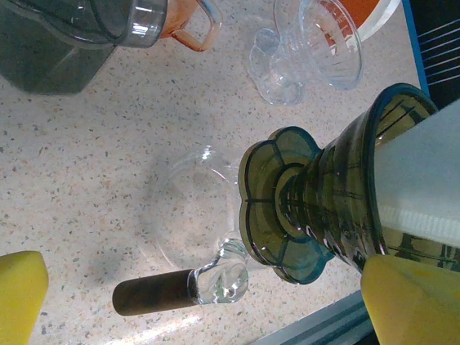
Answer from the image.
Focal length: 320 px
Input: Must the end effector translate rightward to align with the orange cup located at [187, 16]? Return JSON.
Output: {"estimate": false}
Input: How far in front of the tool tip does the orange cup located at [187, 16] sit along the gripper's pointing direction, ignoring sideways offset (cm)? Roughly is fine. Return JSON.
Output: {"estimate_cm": 23}
